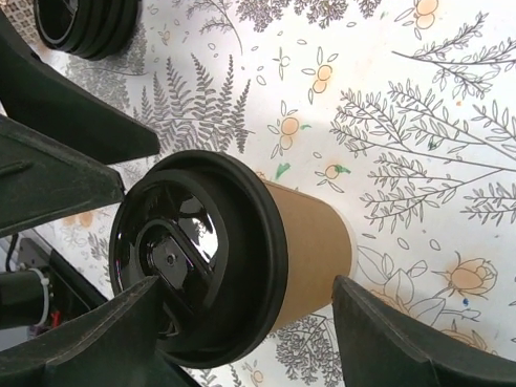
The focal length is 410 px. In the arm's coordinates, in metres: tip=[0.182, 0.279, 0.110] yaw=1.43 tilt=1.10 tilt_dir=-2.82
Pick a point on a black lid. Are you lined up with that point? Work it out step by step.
Black lid: at (199, 224)
Where the gripper would land if lowered straight down: (246, 287)
Error right in the picture ≈ -0.010 m
Error up in the picture ≈ 0.023 m
Picture right, in the arm's axes = (cos(yaw), sin(yaw)) = (cos(1.43), sin(1.43)) = (0.140, 0.990)
Picture up, in the arm's axes = (-sin(yaw), cos(yaw)) = (-0.990, 0.140)
Move = error right × picture right + error up × picture up = -0.010 × (0.140, 0.990) + 0.023 × (-0.990, 0.140) = (-0.024, -0.007) m
Target = tip + move = (0.182, 0.279) + (-0.024, -0.007) = (0.158, 0.272) m
Distance to move = √((-0.024)² + (-0.007)²) = 0.025 m
Lined up (within 0.02 m)? 0.025 ≥ 0.02, so no
